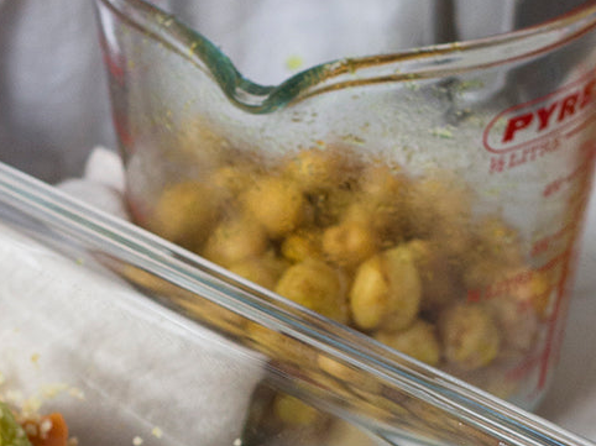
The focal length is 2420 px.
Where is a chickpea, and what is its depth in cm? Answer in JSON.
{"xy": [386, 290], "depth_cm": 42.0}
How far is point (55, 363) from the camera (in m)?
0.43
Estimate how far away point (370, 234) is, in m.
0.42
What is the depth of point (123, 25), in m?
0.43
